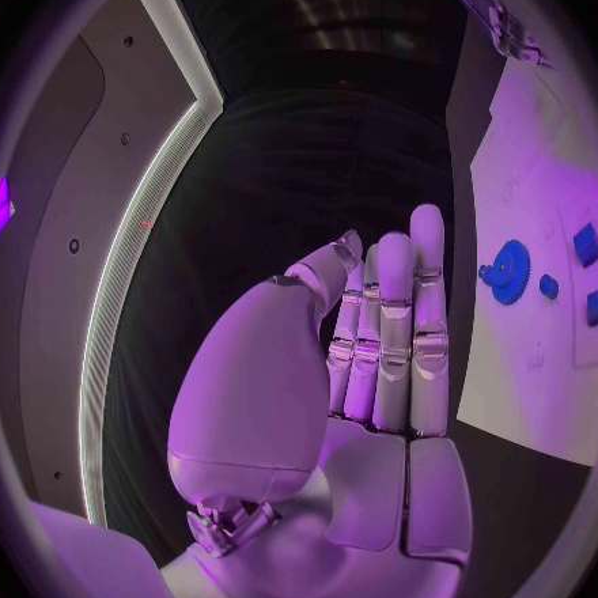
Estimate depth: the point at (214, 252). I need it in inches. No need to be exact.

31 inches.

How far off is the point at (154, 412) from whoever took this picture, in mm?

647 millimetres.

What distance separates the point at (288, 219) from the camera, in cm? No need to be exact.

72 centimetres.

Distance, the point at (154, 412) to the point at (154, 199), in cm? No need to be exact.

116 centimetres.

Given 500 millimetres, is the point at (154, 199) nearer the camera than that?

No.

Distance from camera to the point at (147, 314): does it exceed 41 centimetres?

Yes.

